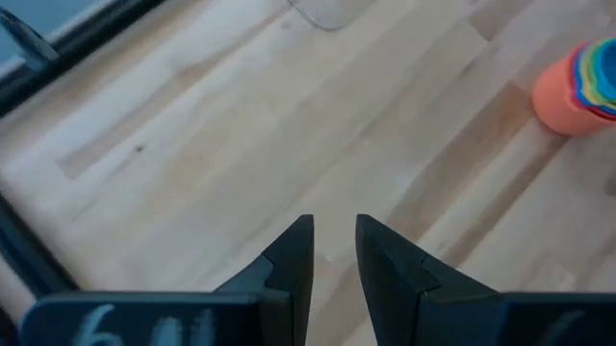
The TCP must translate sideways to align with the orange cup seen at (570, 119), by 24 cm to the right.
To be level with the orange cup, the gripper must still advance 20 cm.
